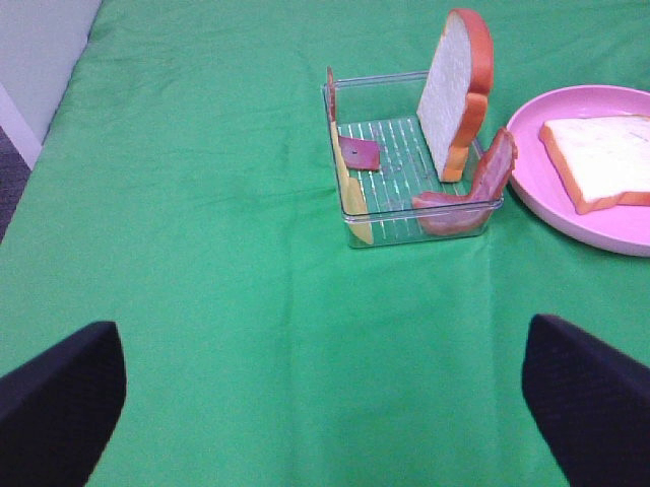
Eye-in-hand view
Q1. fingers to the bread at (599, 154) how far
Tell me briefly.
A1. 0.440 meters away.

